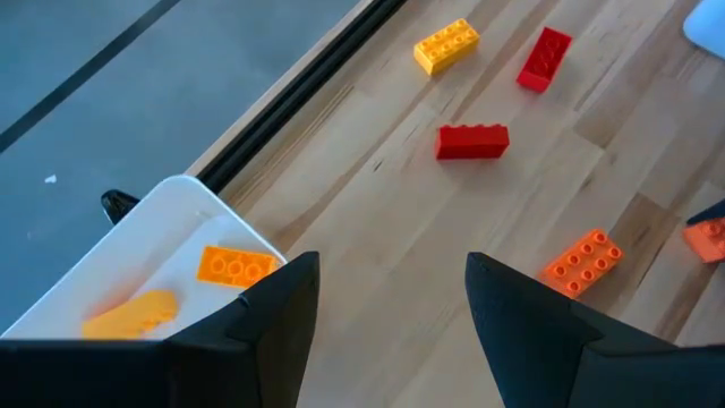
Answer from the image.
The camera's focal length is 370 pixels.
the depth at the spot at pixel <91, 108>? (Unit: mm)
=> 1405 mm.
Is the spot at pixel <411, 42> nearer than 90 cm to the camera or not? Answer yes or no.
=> Yes.
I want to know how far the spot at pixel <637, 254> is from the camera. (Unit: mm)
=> 331 mm.
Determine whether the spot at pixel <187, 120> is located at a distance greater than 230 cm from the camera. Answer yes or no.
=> No.
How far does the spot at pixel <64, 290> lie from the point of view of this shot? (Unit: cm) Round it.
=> 27 cm.
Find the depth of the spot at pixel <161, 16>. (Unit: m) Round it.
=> 1.53 m.
